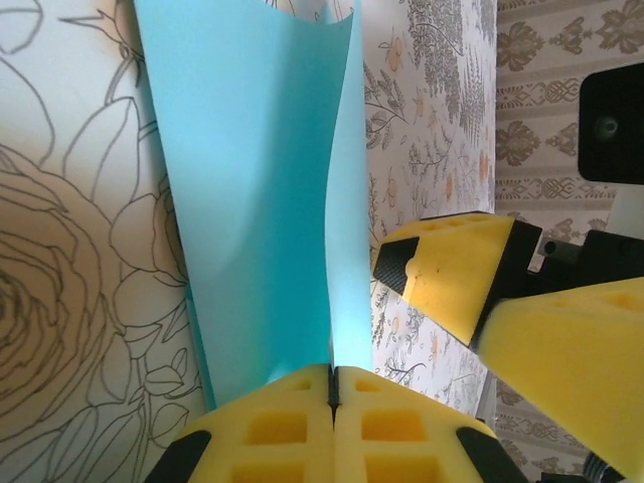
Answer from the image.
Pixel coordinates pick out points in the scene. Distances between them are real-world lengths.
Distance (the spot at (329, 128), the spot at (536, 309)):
0.072 m.
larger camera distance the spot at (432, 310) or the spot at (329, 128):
The spot at (432, 310).
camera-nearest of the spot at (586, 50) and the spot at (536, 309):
The spot at (536, 309).
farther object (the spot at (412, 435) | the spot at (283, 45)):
The spot at (283, 45).
